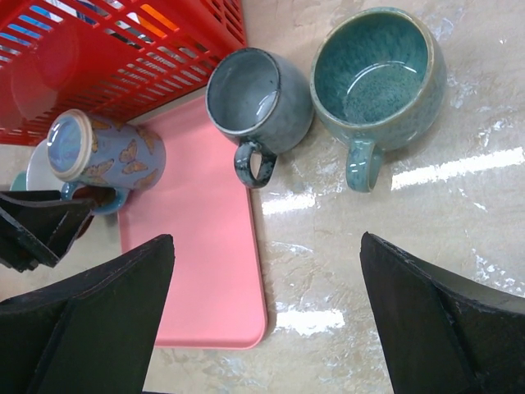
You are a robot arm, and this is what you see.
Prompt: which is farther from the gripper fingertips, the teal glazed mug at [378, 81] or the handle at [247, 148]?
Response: The teal glazed mug

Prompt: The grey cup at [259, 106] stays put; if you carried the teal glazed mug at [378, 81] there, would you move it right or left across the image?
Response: Left

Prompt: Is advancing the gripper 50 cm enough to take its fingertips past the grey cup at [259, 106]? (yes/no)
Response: Yes

